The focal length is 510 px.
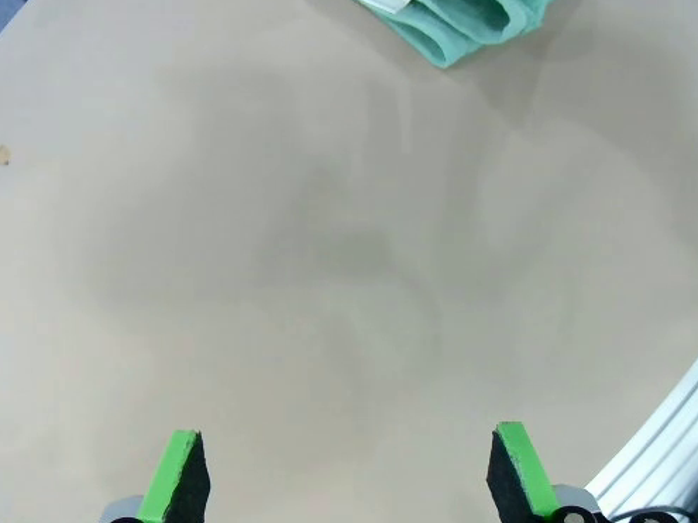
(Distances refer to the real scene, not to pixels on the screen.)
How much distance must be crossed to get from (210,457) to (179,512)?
0.23 metres

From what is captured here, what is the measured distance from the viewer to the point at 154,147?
1.085 feet

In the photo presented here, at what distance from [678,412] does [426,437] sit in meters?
0.33

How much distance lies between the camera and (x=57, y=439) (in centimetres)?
32.8

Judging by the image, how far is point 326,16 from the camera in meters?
0.33

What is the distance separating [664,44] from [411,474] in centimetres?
37.6

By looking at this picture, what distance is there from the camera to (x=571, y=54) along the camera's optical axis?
32.4cm

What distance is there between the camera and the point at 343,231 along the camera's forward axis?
0.33 meters

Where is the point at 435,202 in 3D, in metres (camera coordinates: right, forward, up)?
(0.055, 0.324, 0.038)

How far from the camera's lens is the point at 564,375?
1.044ft

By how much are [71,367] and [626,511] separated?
0.55 metres

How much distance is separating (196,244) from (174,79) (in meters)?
0.12

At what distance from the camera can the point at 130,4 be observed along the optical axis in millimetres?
335

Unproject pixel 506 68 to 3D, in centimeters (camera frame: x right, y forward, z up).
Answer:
(10.8, 32.5, 13.4)

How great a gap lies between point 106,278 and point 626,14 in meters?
0.43

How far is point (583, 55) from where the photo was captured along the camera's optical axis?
324 mm

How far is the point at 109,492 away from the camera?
32.5 cm

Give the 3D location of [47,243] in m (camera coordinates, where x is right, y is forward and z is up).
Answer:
(-0.221, 0.332, 0.017)
